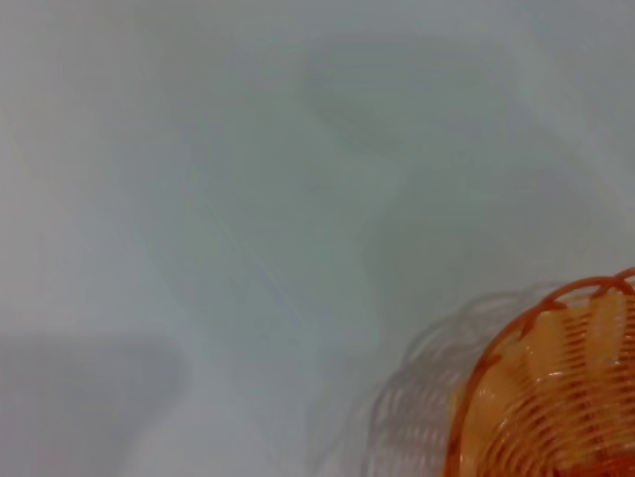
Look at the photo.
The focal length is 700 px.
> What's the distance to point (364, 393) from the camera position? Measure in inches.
10.4 in
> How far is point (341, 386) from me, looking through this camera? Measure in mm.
263 mm
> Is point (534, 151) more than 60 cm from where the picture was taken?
No
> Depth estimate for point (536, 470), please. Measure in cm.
24.4 cm
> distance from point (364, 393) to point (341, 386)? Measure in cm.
0.9 cm
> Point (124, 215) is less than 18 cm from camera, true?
No
